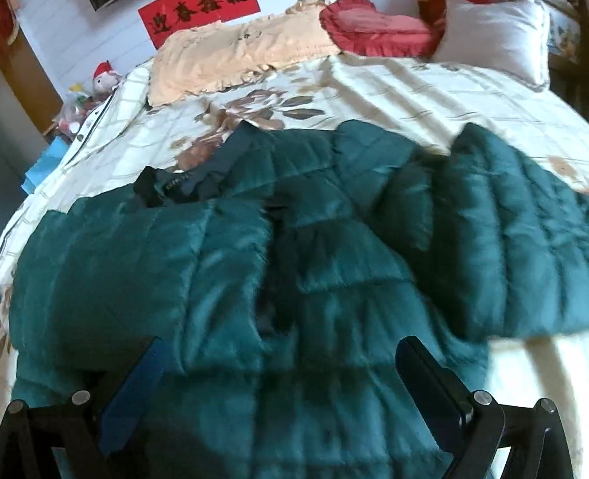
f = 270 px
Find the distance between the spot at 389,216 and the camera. Somewhere near 167 millimeters.
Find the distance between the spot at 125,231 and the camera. Somewhere near 199 millimeters.
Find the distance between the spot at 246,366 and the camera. Somewhere near 142 millimeters.
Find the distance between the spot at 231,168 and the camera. Somewhere near 257 millimeters.
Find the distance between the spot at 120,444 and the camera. Somewhere near 52 millimeters.
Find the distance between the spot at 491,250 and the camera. Somewhere near 120 millimeters.
